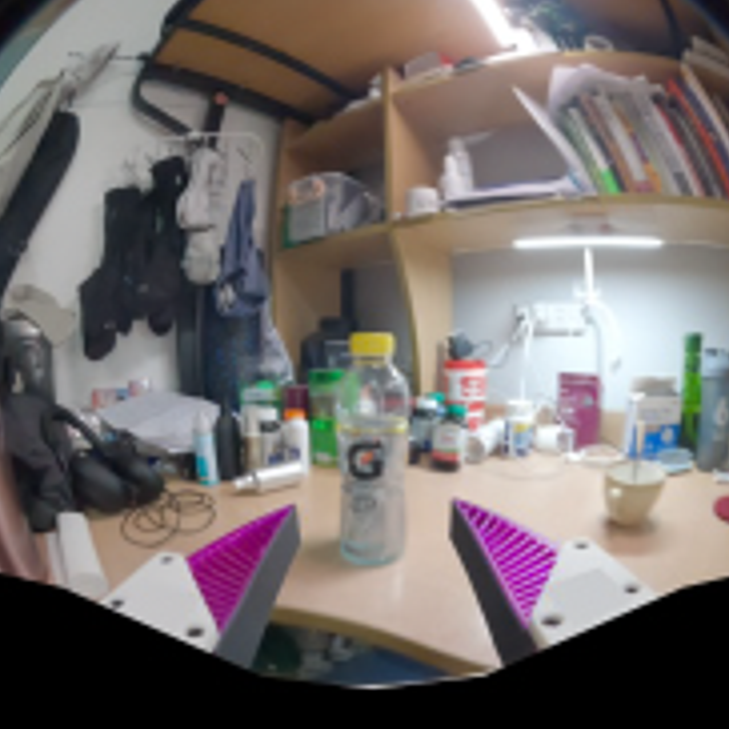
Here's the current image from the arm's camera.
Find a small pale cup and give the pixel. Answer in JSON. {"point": [634, 494]}
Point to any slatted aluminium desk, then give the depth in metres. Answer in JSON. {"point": null, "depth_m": null}
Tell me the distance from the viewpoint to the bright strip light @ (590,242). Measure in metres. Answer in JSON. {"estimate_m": 0.513}
